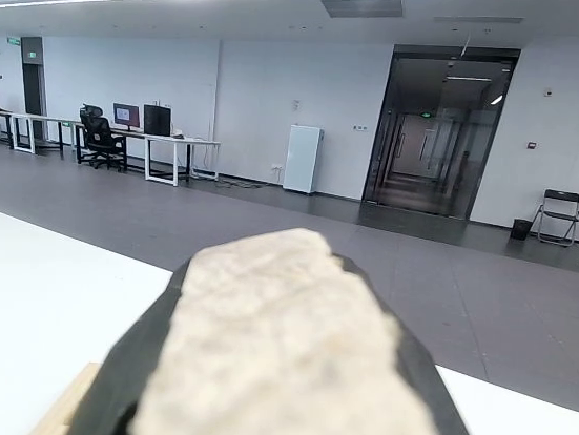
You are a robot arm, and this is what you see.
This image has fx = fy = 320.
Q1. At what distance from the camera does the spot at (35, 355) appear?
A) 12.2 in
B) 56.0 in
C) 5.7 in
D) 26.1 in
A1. A)

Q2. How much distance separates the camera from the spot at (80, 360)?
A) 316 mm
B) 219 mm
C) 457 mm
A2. A)

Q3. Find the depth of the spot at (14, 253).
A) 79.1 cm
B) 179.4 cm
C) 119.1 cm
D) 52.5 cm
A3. D)

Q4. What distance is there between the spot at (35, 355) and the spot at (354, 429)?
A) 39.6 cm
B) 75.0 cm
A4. A)

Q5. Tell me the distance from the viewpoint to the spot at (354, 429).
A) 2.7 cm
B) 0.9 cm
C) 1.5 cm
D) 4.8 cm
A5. D)

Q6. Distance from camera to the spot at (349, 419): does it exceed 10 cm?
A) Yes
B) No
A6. B)

